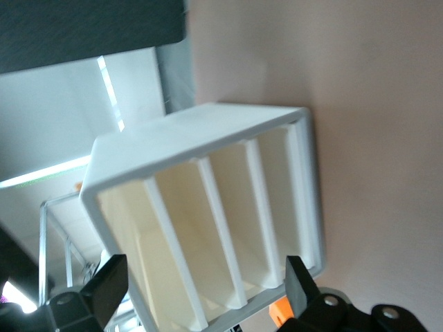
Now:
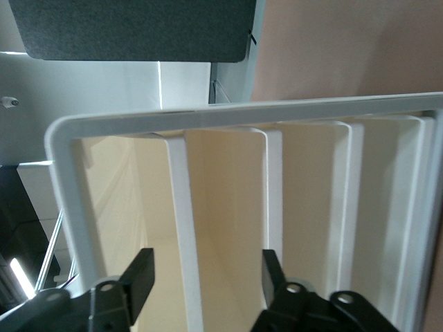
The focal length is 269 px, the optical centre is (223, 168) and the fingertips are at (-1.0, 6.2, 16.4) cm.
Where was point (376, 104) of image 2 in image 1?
[259, 127]
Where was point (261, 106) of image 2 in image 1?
[191, 148]
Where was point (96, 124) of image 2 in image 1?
[104, 184]
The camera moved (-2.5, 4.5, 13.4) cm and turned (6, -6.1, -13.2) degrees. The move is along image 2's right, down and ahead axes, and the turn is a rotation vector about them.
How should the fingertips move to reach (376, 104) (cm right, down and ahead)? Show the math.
In image 1: (259, 127)
Lens distortion: small
With the camera's turn undone = (259, 127) rotated by (-6, 6.1, 13.2) degrees = (293, 167)
Disparity in x = 293 - 376 = -83 px
Pixels from centre = 293 - 223 = 70 px
Depth = (focal length * move right - pixels from centre * move ahead) / disparity = (269 * (-2.5) - 70 * 13.4) / (-83) = (-672.5 - 938) / (-83) = -1610.5 / (-83) = 19.4 cm
Right of the camera ≈ 11.2 cm
Down from the camera ≈ -4.7 cm
Offset = (right, down, depth) - fingertips = (11.2, -4.7, 19.4) - (-1.0, 6.2, 16.4) = (12.2, -10.9, 3.0) cm
Between the fingers? no
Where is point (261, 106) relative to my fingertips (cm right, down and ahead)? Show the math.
In image 1: (191, 148)
Lens distortion: small
With the camera's turn undone = (191, 148) rotated by (-6, 6.1, 13.2) degrees = (222, 173)
Disparity in y = 173 - 106 = 67 px
Pixels from centre = 173 - 168 = 5 px
Depth = (focal length * move down - pixels from centre * move ahead) / disparity = (269 * 4.5 - 5 * 13.4) / 67 = (1210.5 - 67) / 67 = 1143.5 / 67 = 17.1 cm
Right of the camera = (x - centre x) * depth / focal length = (261 - 223) * 17.1 / 269 = 2.4 cm
Down from the camera = (y - centre y) * depth / focal length = (106 - 168) * 17.1 / 269 = -3.9 cm
Offset = (right, down, depth) - fingertips = (2.4, -3.9, 17.1) - (-1.0, 6.2, 16.4) = (3.4, -10.1, 0.7) cm
Between the fingers? no
